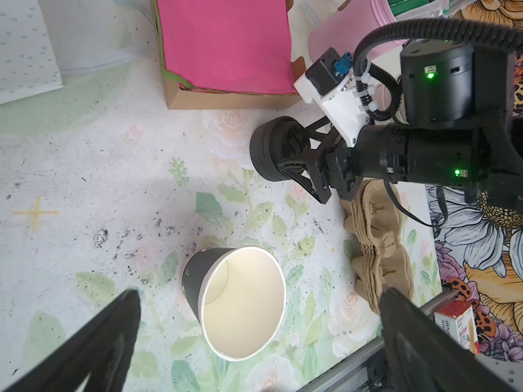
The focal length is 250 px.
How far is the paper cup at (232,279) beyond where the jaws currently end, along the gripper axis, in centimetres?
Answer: Still 16.0 cm.
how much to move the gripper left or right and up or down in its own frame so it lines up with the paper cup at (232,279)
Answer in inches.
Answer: Shift 1.5 in to the left and 7.0 in down.
